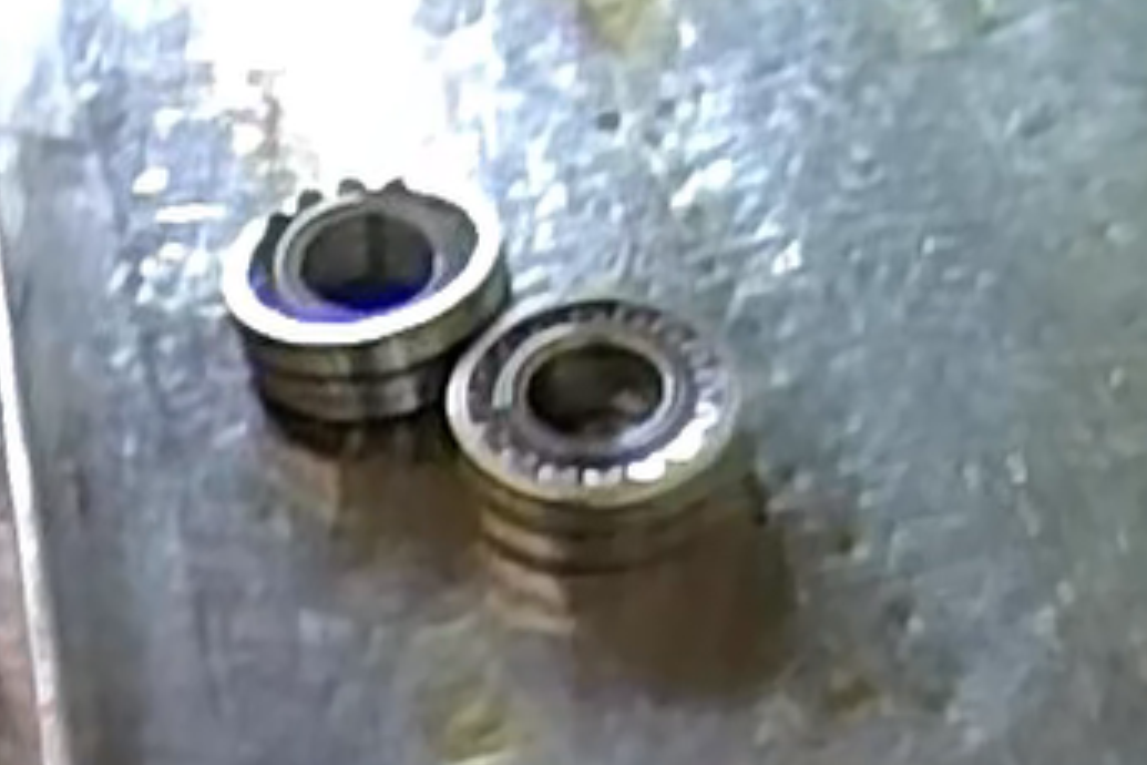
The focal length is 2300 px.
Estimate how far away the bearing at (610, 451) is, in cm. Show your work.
Endpoints: (448, 433), (741, 433)
Physical span ~ 11.9 cm
Span in the image = 741 - 448 = 293 px
Distance from the camera = focal length * physical span / span in the image = 2300 * 11.9 / 293 = 93.4 cm
